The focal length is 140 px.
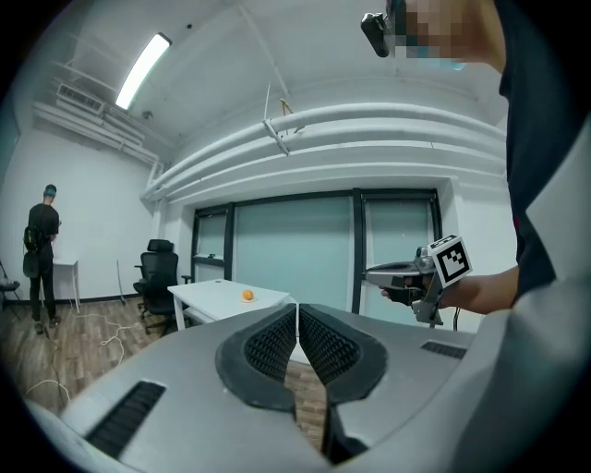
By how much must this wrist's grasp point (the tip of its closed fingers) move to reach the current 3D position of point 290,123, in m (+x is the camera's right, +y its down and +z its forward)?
(-0.050, -0.863, 0.728)

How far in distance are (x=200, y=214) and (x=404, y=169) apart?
9.668 ft

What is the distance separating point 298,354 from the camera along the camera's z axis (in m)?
1.25

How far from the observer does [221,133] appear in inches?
68.03

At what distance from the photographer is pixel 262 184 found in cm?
146.7

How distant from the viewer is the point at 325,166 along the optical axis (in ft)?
4.20

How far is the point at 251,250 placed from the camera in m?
1.86

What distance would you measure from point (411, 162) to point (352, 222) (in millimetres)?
858

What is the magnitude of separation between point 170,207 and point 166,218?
0.24 metres

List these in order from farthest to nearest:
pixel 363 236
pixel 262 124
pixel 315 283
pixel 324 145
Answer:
pixel 315 283, pixel 363 236, pixel 324 145, pixel 262 124

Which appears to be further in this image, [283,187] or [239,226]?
[239,226]

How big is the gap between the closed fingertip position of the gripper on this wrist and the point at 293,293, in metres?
1.64

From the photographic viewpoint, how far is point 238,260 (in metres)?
1.93

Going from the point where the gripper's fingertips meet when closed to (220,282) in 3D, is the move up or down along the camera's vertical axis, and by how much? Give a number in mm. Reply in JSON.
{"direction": "down", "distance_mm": 442}

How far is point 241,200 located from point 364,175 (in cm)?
157.3

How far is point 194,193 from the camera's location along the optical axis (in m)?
1.93

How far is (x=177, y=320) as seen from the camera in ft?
3.01

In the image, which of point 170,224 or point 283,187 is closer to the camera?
point 283,187

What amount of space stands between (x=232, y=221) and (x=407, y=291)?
6.900 feet

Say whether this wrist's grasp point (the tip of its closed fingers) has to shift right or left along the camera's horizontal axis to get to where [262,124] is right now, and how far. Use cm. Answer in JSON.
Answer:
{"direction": "left", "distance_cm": 26.2}

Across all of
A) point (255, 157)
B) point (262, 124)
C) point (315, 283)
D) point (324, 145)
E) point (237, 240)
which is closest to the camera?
point (262, 124)

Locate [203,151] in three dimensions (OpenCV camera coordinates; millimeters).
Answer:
(-907, -825, 1093)

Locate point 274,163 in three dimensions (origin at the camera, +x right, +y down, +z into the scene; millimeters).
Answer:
(-225, -763, 1346)

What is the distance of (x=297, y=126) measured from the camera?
33.66 inches

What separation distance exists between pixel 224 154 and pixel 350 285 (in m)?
1.95

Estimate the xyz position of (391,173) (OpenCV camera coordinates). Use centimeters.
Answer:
(86.3, -57.0, 105.2)

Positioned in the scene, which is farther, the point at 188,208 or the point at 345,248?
the point at 188,208
